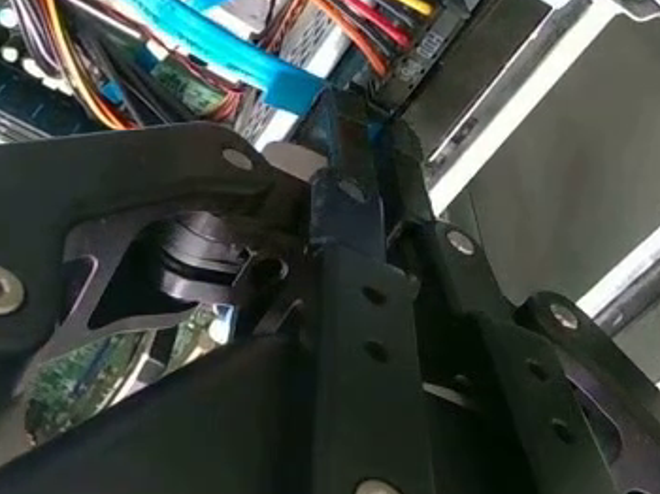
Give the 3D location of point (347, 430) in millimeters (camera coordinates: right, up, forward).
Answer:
(2, -17, 71)

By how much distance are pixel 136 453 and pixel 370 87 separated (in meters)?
0.105

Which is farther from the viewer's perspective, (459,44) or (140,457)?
(459,44)

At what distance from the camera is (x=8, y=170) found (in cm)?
8.4

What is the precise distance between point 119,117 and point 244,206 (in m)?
0.185

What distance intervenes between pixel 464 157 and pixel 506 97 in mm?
16

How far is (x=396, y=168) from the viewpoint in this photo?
14.2 cm

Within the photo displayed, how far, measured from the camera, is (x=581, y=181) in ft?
0.758

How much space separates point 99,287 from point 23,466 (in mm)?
35

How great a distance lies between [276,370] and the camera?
0.083 meters

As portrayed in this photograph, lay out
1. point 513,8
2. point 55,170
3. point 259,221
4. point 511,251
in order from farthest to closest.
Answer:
point 511,251 → point 513,8 → point 259,221 → point 55,170

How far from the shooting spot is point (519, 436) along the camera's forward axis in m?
0.083

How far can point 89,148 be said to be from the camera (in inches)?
3.72

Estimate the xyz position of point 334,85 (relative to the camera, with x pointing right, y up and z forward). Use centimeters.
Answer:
(0.1, 3.4, 15.7)

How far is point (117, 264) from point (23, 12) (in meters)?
0.169

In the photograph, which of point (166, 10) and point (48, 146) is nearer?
point (48, 146)

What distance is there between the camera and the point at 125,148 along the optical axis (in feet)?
0.322

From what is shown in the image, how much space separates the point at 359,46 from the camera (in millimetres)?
149

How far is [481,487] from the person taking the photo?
83 millimetres

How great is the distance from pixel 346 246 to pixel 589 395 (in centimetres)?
4.1

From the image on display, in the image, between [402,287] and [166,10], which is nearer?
[402,287]

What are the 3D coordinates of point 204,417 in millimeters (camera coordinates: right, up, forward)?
(-12, -16, 73)

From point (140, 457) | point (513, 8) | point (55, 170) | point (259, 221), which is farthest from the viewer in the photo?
point (513, 8)
